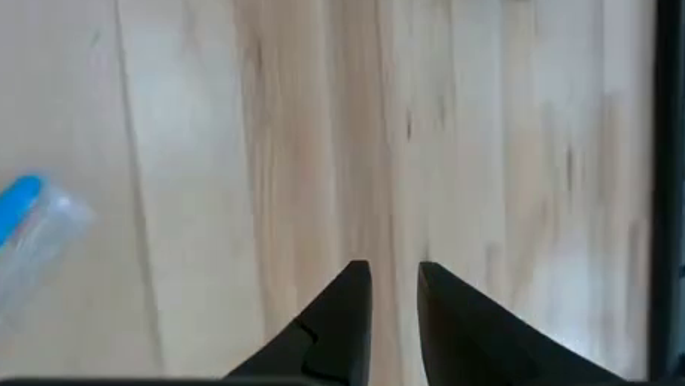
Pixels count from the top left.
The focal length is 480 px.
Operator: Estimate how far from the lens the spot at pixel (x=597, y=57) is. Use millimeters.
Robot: The camera sees the spot at pixel (x=597, y=57) at a depth of 368 millimeters.
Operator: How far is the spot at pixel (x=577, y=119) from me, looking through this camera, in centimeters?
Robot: The spot at pixel (x=577, y=119) lies at roughly 36 centimeters from the camera.
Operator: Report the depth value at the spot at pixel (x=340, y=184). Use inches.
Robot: The distance from the camera to the spot at pixel (x=340, y=184) is 9 inches.
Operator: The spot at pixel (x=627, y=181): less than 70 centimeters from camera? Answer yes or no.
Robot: Yes.
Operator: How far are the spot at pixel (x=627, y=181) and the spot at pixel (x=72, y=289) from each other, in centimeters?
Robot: The real-world distance between the spot at pixel (x=627, y=181) and the spot at pixel (x=72, y=289) is approximately 42 centimeters.
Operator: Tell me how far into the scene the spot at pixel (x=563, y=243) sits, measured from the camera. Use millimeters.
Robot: In camera coordinates, the spot at pixel (x=563, y=243) has a depth of 357 millimeters.
